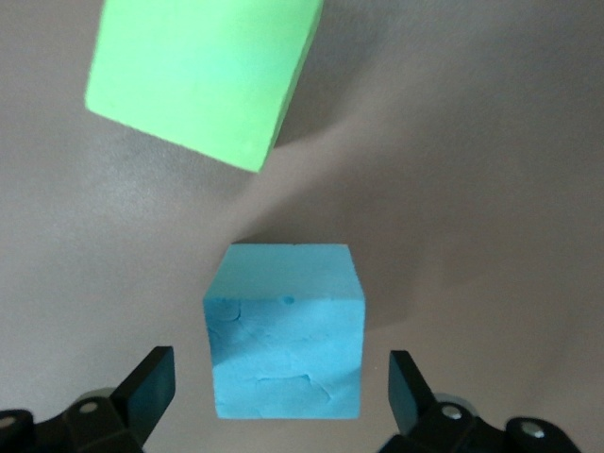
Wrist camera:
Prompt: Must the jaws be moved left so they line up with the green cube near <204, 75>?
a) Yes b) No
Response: a)

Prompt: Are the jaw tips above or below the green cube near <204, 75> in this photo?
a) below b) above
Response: a)

